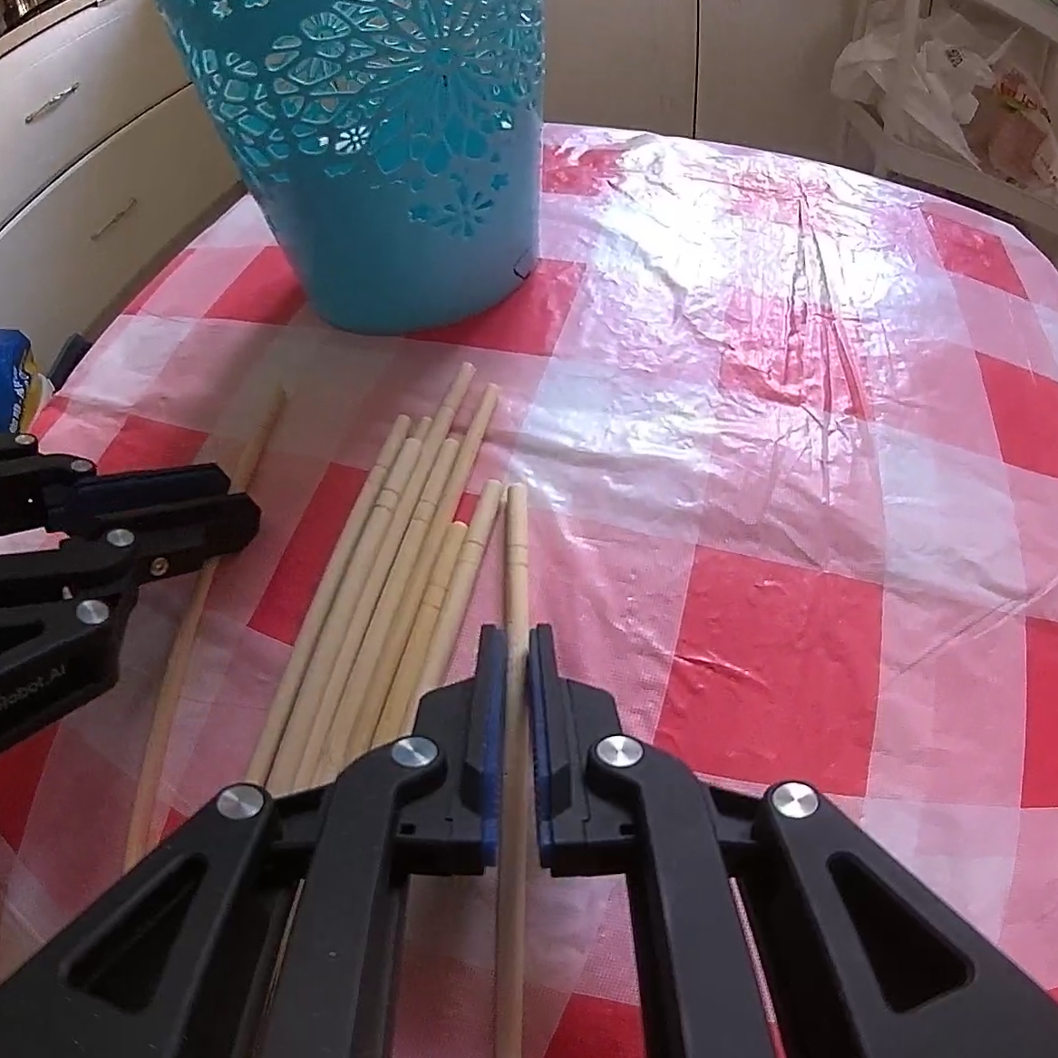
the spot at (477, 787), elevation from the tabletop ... 4.5 cm.
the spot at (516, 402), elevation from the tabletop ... 0.0 cm.
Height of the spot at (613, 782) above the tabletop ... 4.5 cm.
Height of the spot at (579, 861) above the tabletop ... 4.5 cm.
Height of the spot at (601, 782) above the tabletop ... 4.4 cm.
